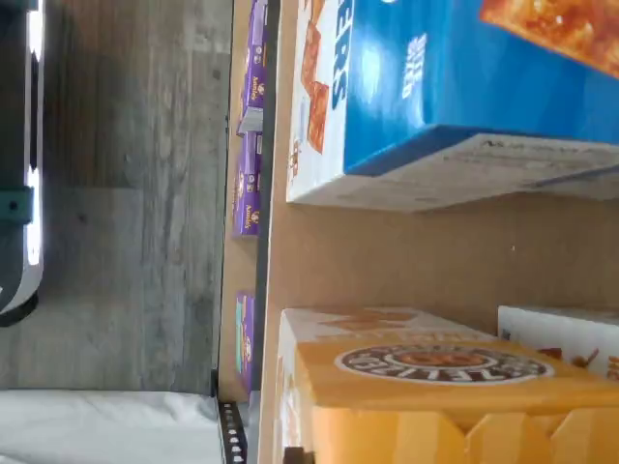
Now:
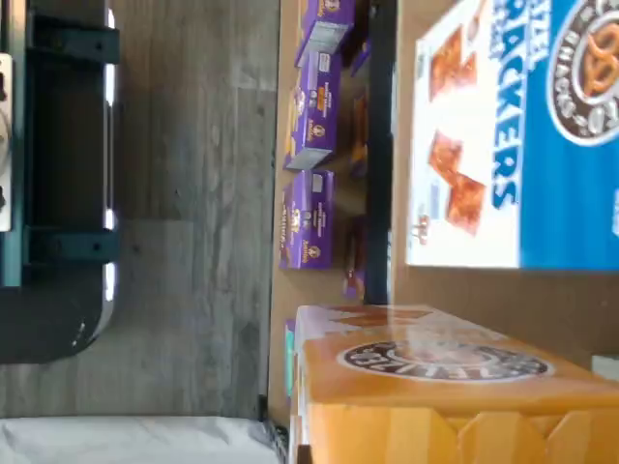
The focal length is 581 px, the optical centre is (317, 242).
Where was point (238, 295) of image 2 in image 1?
[190, 267]
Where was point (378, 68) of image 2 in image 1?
out of view
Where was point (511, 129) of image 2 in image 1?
[347, 10]
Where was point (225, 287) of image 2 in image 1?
[177, 259]
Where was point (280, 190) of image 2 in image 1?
[232, 157]
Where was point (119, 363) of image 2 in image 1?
[63, 336]
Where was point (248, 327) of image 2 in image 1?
[201, 300]
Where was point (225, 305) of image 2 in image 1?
[177, 278]
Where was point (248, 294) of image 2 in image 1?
[201, 266]
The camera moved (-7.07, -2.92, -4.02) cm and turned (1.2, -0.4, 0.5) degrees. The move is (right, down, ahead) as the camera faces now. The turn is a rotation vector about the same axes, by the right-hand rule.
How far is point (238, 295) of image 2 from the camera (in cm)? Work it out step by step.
In image 1: (190, 267)
Lens distortion: small
Corrected for the turn = (190, 267) rotated by (-1.2, 0.4, -0.5) degrees = (194, 280)
Shift in x = 194 - 238 = -44 px
Pixels from centre = 194 - 317 = -123 px
Depth = (focal length · move right - pixels from centre · move ahead) / shift = (581 · (-7.07) - (-123) · (-4.02)) / (-44) = (-4107.67 - 494.46) / (-44) = -4602.13 / (-44) = 104.6 cm
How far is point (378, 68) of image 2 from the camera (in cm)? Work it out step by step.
In image 1: out of view, so can't triangulate
Depth by eye ≈ 41.4 cm
